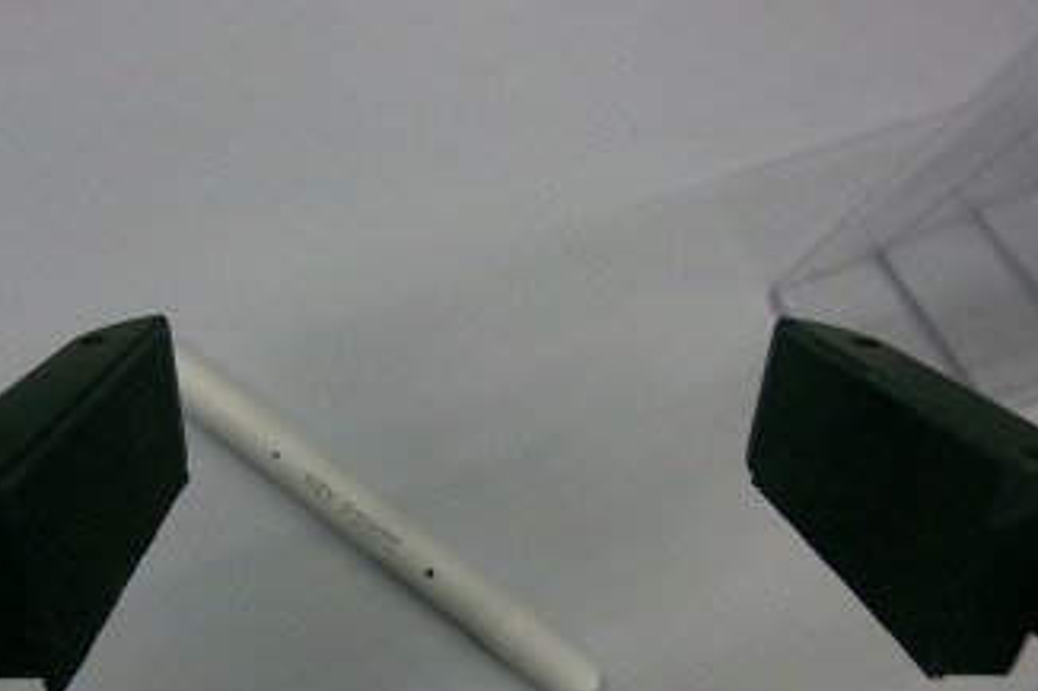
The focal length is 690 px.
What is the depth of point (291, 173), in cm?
22.4
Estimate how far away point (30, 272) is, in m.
0.207
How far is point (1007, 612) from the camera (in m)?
0.068
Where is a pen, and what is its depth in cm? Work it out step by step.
Position in the image: (383, 533)
Opposite edges: (363, 552), (394, 511)
Size in the image = sqrt((394 - 363)^2 + (552 - 511)^2) = 51 px
True size: about 1.3 cm
Distance from the camera = focal length * true size / size in the image = 690 * 1.3 / 51 = 17.6 cm
